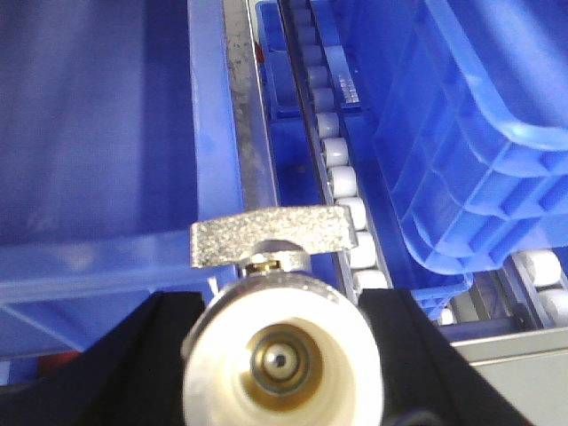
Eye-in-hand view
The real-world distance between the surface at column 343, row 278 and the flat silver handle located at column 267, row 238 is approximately 30.9 cm.
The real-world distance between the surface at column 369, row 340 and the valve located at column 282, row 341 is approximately 1.8 cm.
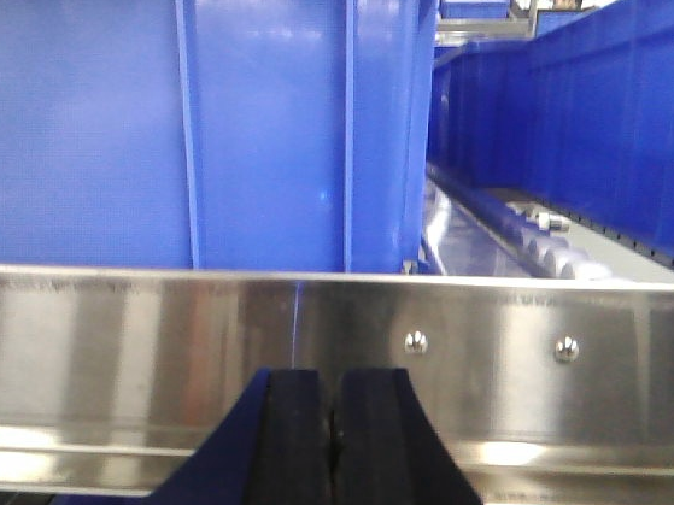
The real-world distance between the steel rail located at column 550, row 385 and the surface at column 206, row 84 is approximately 18.0 cm.
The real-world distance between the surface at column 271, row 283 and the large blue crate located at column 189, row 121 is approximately 7.3 cm.
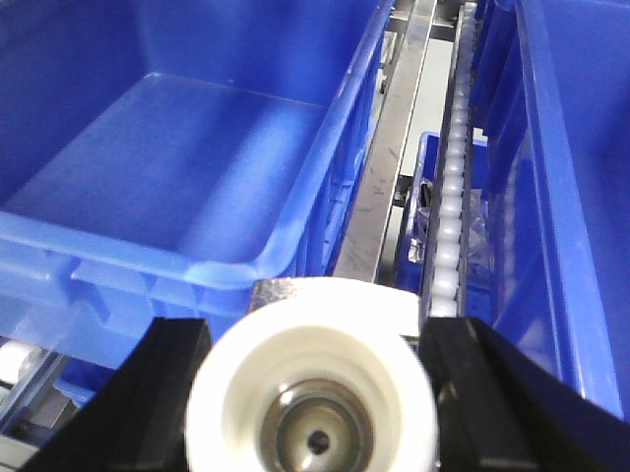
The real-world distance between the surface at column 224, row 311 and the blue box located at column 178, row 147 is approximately 34.2 cm.
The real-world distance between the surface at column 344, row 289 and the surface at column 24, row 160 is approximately 41.9 cm.
